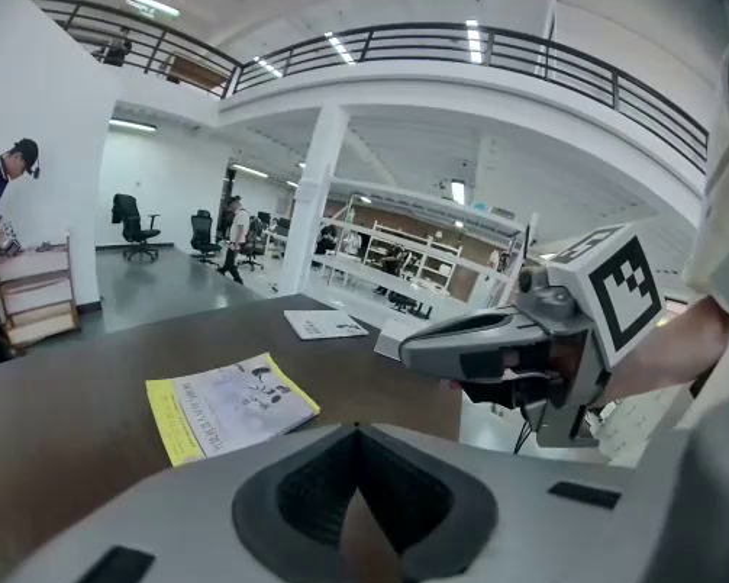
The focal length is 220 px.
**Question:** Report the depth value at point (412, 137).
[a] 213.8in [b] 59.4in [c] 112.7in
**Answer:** c

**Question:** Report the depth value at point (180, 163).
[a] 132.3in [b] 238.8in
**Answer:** a

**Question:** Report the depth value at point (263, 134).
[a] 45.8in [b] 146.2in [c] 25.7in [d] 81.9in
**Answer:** b

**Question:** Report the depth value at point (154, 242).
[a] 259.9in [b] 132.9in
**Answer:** b

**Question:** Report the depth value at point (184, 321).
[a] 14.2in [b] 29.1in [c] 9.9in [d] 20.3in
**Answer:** d

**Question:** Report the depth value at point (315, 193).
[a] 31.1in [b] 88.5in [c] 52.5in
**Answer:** b

